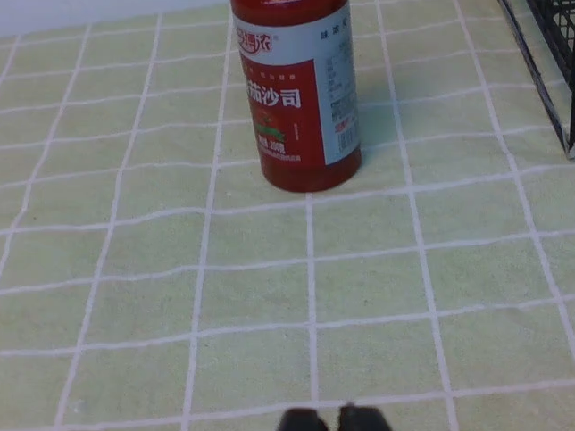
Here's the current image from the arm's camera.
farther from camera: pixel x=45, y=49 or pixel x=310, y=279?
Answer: Pixel x=45, y=49, I'd say.
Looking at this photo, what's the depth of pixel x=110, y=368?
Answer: Roughly 12.5 inches.
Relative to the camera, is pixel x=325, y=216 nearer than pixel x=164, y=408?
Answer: no
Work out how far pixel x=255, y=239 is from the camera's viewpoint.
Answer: I'd say 14.4 inches.
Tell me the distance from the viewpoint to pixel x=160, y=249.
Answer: I'd say 14.6 inches.
